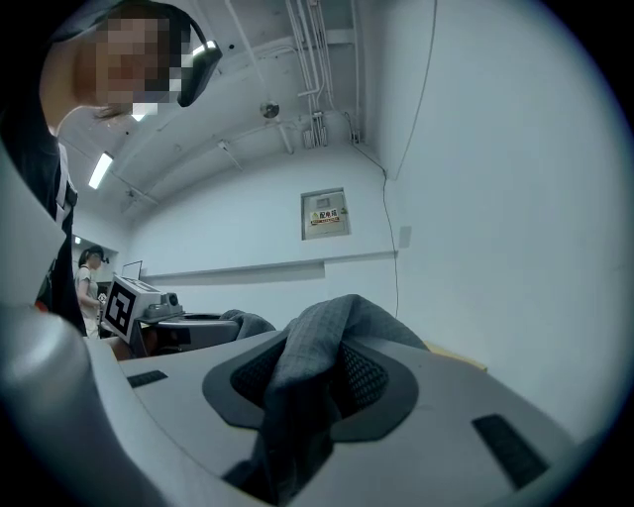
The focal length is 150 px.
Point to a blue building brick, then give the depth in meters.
I can't see the blue building brick here.
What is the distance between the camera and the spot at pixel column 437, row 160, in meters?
Roughly 0.60 m from the viewpoint.
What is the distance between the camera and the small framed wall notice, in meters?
Depth: 1.42 m.
